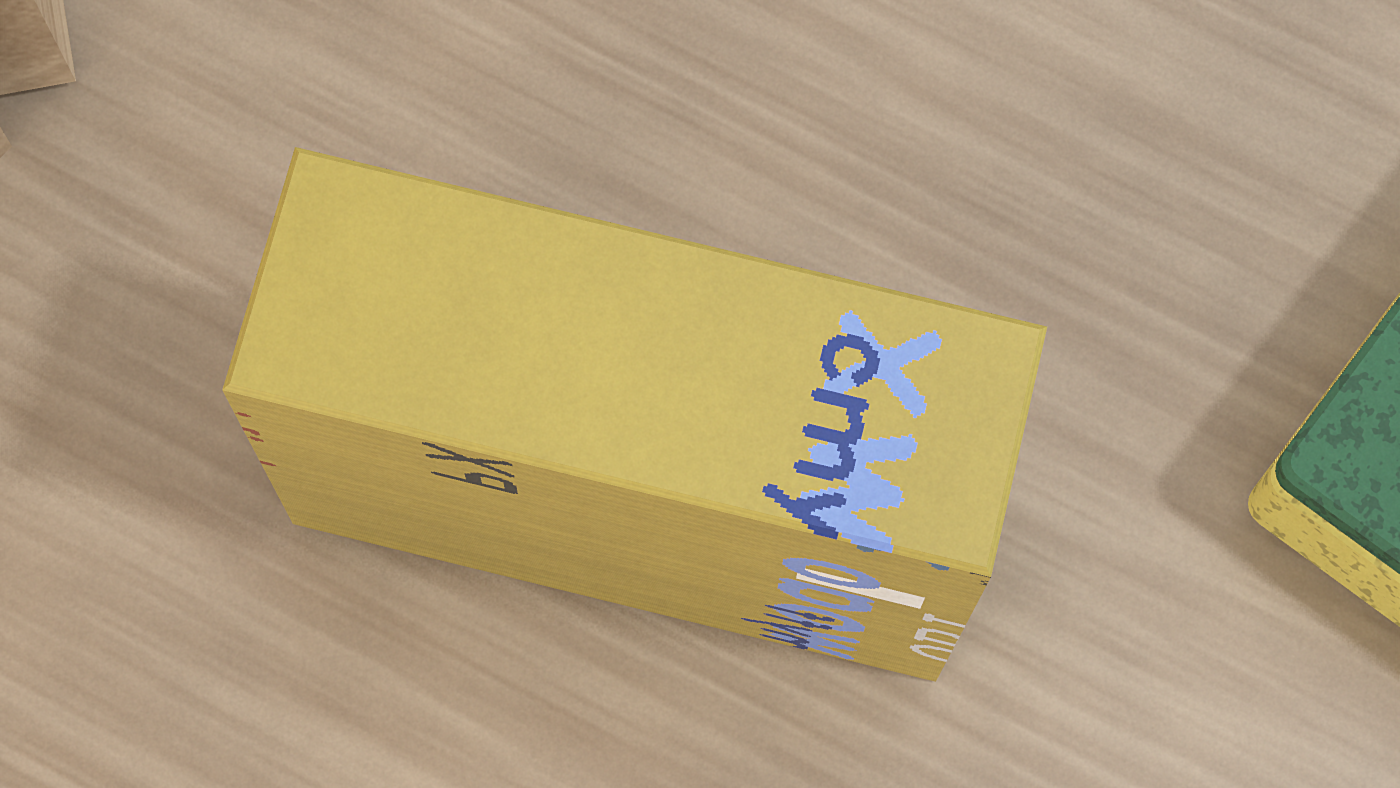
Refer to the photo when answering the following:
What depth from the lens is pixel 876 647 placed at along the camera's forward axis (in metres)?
0.39

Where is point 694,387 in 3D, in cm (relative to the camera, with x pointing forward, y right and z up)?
(33.9, -0.1, 0.1)

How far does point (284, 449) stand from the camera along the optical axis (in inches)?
14.23

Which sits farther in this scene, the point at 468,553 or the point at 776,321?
the point at 468,553

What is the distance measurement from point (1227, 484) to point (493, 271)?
4.70 inches

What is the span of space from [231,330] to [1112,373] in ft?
0.40

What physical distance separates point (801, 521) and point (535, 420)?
32 millimetres

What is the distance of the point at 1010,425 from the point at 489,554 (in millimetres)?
84

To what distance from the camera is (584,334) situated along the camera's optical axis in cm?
34.1

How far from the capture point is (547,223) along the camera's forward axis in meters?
0.34

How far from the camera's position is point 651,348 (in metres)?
0.34

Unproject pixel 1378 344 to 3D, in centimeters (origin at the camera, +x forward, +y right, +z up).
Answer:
(38.9, 8.7, 0.6)

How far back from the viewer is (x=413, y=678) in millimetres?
401

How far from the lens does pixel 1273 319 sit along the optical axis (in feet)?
1.36

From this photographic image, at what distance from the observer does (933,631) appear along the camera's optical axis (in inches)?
14.59

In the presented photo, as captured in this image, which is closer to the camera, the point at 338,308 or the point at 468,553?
the point at 338,308

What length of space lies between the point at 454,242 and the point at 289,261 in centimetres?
1.9

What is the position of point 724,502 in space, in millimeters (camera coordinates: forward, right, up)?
(336, 3, -12)

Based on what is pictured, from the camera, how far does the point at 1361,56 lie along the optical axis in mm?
426

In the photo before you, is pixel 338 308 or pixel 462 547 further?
pixel 462 547
